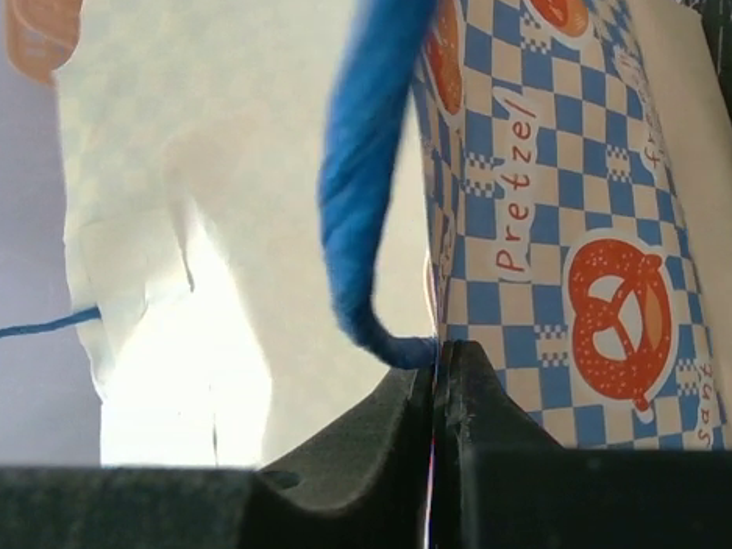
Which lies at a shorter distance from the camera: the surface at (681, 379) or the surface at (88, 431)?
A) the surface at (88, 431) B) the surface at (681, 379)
B

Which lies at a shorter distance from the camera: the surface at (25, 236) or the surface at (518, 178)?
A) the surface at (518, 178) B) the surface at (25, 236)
A

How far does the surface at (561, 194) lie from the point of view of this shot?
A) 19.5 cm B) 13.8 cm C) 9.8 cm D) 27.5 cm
A

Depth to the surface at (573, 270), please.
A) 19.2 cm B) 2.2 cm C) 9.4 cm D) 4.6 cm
A

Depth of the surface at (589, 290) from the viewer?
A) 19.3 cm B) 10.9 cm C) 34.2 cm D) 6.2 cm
A

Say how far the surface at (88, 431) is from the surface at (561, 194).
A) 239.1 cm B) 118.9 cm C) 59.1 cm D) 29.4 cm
C

